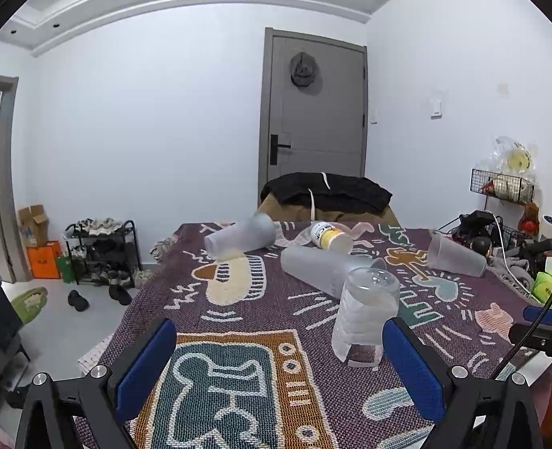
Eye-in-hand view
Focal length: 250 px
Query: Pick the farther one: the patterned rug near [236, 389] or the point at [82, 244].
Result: the point at [82, 244]
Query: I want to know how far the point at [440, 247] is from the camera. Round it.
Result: 46 cm
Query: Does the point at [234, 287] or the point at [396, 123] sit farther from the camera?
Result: the point at [396, 123]
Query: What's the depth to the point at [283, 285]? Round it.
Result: 42 cm
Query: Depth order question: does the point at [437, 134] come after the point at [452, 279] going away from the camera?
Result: yes
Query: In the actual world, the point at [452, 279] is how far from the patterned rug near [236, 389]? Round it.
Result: 50 cm
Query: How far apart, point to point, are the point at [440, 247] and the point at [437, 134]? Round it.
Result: 100 cm
